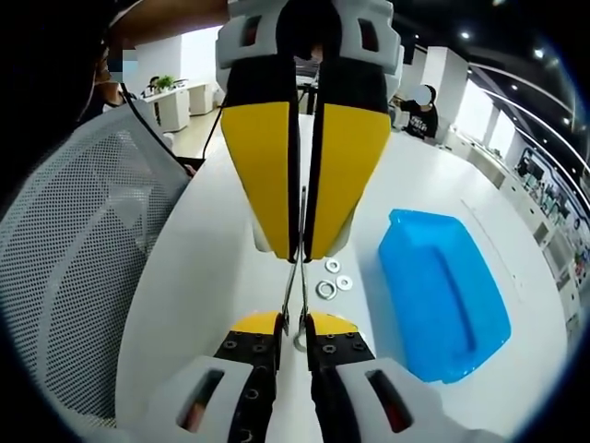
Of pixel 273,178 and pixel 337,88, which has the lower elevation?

Pixel 273,178

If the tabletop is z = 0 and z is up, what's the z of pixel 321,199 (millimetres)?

122 mm

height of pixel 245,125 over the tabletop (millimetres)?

138 mm

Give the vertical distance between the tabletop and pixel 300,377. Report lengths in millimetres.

0 mm

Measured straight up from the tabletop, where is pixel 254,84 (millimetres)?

150 mm

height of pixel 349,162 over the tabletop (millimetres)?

132 mm

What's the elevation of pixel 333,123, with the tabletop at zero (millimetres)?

141 mm

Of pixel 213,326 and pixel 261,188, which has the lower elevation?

Pixel 213,326

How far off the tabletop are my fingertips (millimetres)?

23 mm

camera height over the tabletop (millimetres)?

154 mm

